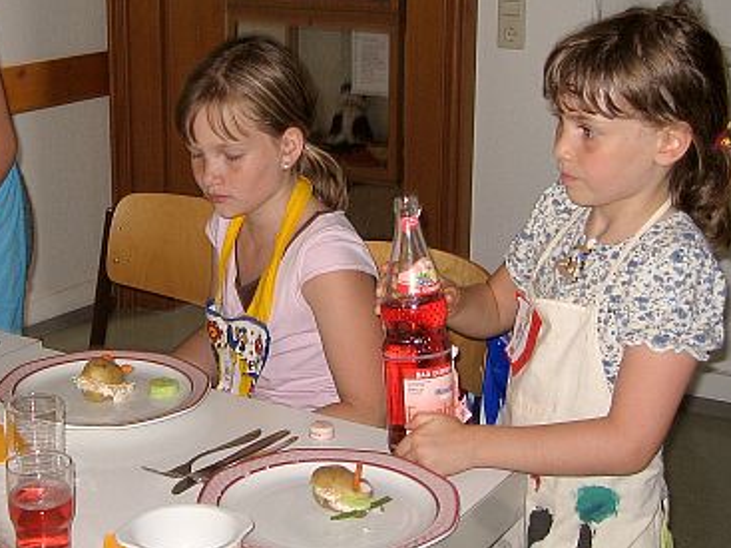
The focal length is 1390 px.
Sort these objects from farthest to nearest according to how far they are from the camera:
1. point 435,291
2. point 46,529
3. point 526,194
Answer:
point 526,194 → point 435,291 → point 46,529

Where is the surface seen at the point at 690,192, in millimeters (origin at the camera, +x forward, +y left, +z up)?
(1738, -397, 101)

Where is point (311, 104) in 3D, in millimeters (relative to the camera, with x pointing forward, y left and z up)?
(2165, 84, 265)

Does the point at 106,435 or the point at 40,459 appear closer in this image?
the point at 40,459

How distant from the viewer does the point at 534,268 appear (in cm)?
191

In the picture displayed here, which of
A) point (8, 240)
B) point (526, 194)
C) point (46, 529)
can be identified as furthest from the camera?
point (526, 194)

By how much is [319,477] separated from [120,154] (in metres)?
3.23

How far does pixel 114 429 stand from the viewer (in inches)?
68.1

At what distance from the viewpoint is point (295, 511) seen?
1.53 metres

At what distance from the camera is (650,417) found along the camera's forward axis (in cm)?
161

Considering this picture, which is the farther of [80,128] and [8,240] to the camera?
[80,128]

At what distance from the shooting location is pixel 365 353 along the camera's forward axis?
76.1 inches

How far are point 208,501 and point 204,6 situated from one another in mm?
3178

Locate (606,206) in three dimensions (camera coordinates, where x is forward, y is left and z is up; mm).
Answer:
(1788, -305, 87)

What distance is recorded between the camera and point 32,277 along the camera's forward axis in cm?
446

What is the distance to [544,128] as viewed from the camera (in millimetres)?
3885

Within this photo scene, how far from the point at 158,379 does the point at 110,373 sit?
0.23ft

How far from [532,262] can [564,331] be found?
197 millimetres

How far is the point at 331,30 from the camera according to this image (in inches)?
238

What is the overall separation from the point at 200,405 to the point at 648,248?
611mm

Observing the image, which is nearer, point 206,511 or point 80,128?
point 206,511

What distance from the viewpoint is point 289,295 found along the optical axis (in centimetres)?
206

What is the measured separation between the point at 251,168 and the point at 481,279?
1.35 feet
